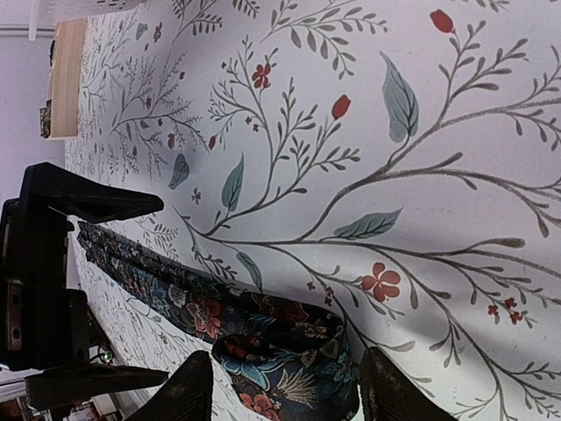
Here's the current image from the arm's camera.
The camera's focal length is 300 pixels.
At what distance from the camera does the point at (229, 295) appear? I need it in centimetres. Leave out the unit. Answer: 16.3
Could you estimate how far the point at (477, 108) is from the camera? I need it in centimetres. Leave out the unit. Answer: 7.5
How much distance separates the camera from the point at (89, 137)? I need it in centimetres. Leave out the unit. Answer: 38.7
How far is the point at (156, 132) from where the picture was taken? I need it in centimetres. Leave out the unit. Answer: 21.6
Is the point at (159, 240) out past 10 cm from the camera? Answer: Yes
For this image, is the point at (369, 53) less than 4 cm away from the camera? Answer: No
